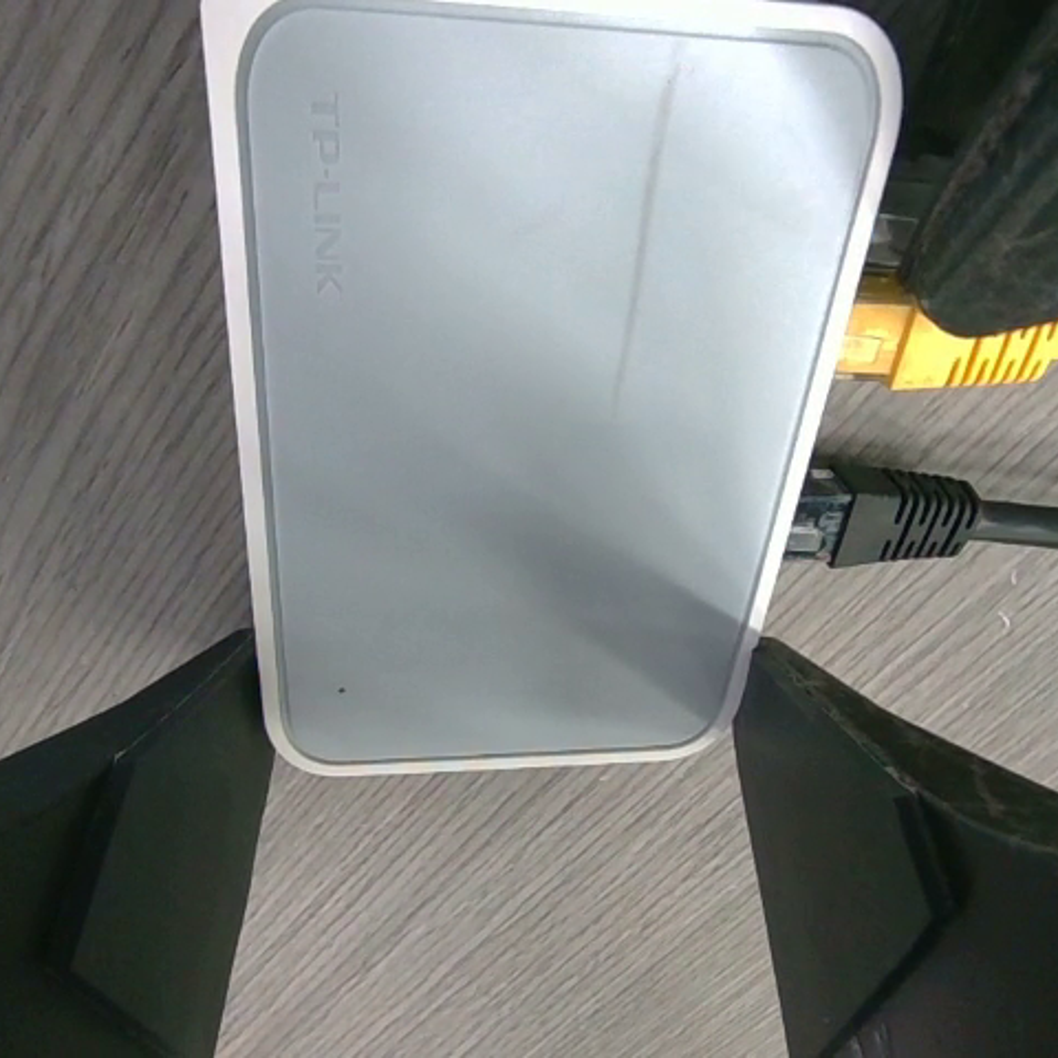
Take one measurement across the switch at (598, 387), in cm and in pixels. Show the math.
Real size ≈ 6.8 cm
Opposite edges: (234, 387), (827, 387)
Apparent size = 827 - 234 = 593 px
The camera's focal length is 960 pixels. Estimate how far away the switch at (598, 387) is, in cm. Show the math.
Depth = focal length * real size / apparent size = 960 * 6.8 / 593 = 11.0 cm
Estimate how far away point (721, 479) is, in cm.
11.8
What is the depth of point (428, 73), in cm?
8.9
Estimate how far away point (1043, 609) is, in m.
0.172
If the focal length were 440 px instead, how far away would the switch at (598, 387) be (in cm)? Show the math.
Depth = focal length * real size / apparent size = 440 * 6.8 / 593 = 5.0 cm
